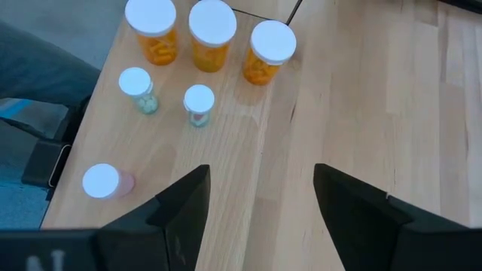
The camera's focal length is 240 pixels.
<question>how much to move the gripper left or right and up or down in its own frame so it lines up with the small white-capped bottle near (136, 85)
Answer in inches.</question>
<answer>It's 4.0 inches to the left and 0.8 inches up.</answer>
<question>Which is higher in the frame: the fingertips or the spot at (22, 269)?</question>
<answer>The fingertips are higher in the frame.</answer>
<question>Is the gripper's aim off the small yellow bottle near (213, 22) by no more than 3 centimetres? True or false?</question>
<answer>false</answer>
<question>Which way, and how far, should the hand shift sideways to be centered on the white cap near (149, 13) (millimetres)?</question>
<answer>That's 96 millimetres to the left.</answer>
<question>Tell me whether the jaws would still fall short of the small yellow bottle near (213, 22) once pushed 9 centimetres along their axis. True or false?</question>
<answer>true</answer>
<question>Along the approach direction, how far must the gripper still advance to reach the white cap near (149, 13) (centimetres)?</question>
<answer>15.1 centimetres ahead.</answer>
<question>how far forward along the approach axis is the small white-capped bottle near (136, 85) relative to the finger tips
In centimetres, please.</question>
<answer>About 11.6 centimetres.</answer>
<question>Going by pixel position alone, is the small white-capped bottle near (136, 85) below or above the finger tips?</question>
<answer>The small white-capped bottle near (136, 85) appears above the finger tips in the photo.</answer>
